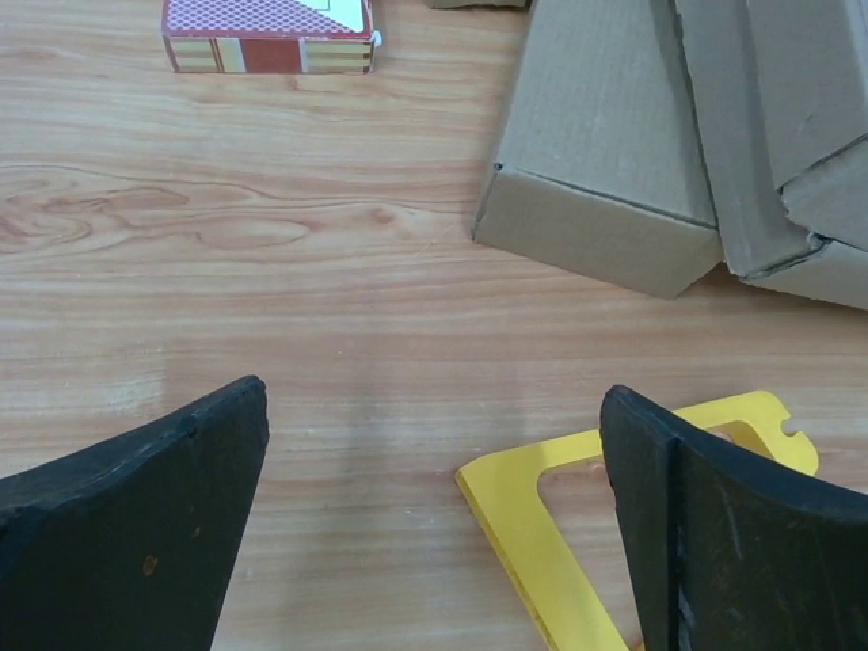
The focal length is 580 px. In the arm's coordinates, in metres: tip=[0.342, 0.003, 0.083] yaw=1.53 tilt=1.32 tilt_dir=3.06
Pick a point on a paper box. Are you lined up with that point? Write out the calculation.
Paper box: pixel (803, 258)
Spot straight below the gripper: (415, 452)
Gap right in the image: about 0.116 m
Gap up in the image: about 0.050 m
Image right, in the arm's axes = (cos(yaw), sin(yaw)) = (cos(1.53), sin(1.53)) = (0.041, 0.999)
Image up, in the arm's axes = (-sin(yaw), cos(yaw)) = (-0.999, 0.041)
Move = gap right * image right + gap up * image up = 0.116 * (0.041, 0.999) + 0.050 * (-0.999, 0.041) = (-0.045, 0.118) m
Target = tip + move = (0.342, 0.003) + (-0.045, 0.118) = (0.297, 0.121) m
Length of the move = sqrt((-0.045)^2 + 0.118^2) = 0.126 m
Lined up (within 0.02 m)? 0.126 >= 0.02, so no
